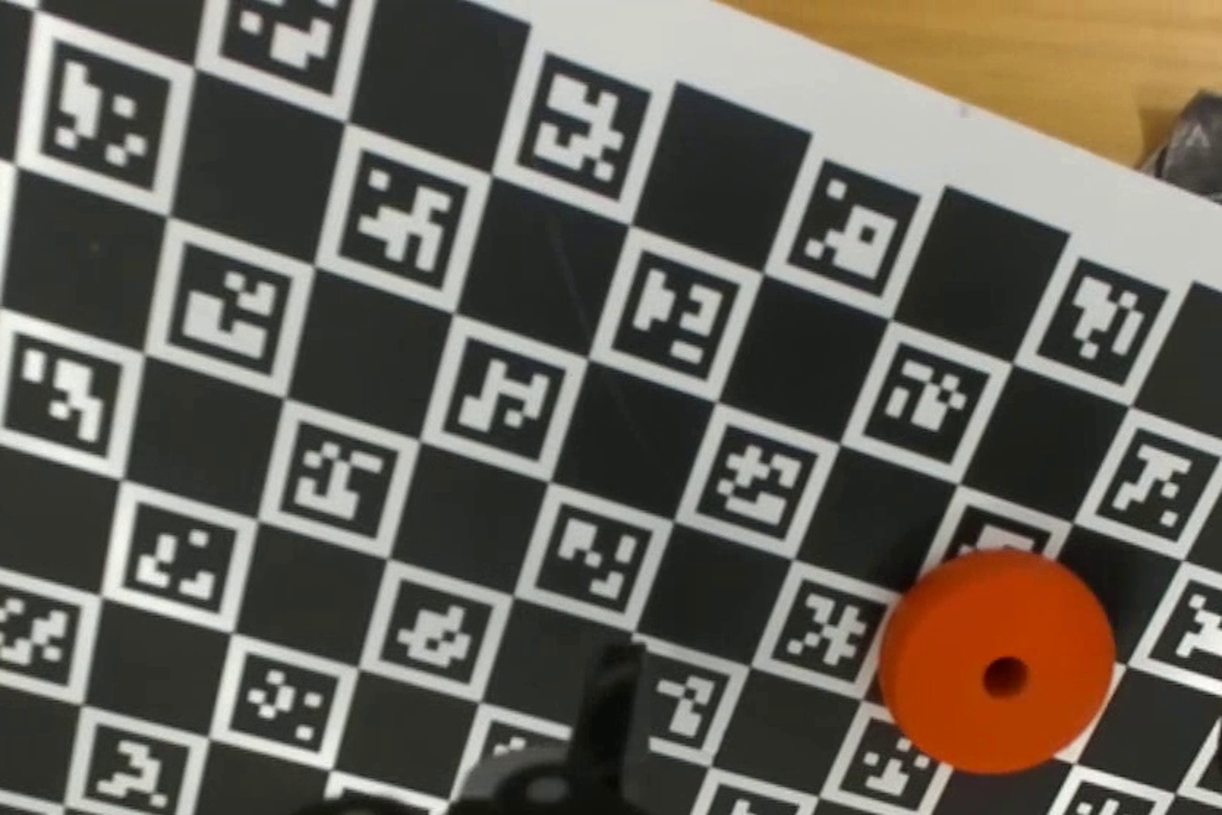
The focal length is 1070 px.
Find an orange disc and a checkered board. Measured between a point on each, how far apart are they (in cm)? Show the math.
Orange disc: at (997, 639), depth ≈ 16.5 cm
Checkered board: at (410, 346), depth ≈ 15.6 cm
Gap across the image ≈ 9.8 cm
Depth gap = 16.5 - 15.6 = 0.9 cm
Straight-line distance = sqrt(gap across the image^2 + depth gap^2) = sqrt(9.8^2 + 0.9^2) = 9.8 cm
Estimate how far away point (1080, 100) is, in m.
0.169
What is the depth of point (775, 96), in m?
0.147
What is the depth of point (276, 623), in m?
0.170
